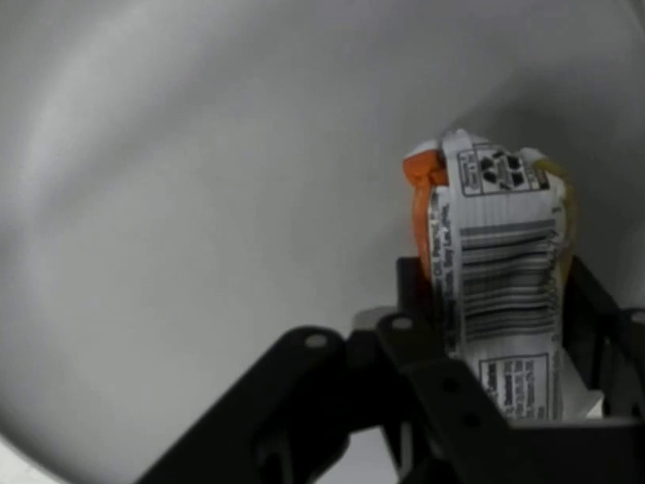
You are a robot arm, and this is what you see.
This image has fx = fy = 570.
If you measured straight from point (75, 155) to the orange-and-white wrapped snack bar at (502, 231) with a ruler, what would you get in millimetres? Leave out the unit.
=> 141
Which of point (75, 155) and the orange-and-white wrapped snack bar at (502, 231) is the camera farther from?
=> point (75, 155)
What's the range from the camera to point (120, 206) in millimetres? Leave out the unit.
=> 207
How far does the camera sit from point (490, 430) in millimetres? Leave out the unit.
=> 83
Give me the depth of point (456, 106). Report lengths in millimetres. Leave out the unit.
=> 192
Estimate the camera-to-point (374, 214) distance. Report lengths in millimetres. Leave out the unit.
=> 209
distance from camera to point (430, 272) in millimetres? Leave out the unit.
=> 152
